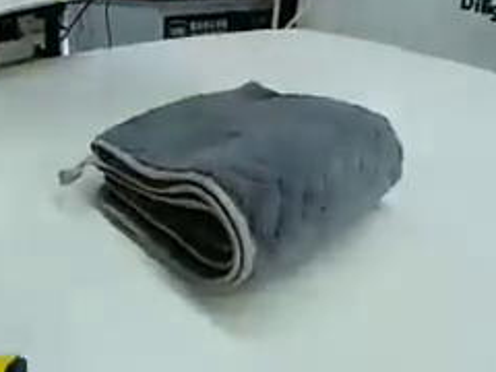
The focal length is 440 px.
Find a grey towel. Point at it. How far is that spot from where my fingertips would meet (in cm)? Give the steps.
Where the fingertips would meet: at (308, 334), depth ≈ 12.8 cm
Grey towel: at (234, 180), depth ≈ 21.9 cm
Ahead = object depth - fingertip depth = 21.9 - 12.8 = 9.1 cm
Right of the fingertips ≈ -3.0 cm
Down from the fingertips ≈ -4.3 cm
Straight-line distance = sqrt(ahead^2 + right^2 + down^2) = sqrt(9.1^2 + (-3.0)^2 + (-4.3)^2) = 10.5 cm
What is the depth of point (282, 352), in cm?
20.2
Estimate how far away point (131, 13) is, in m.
2.382
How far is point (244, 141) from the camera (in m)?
0.256
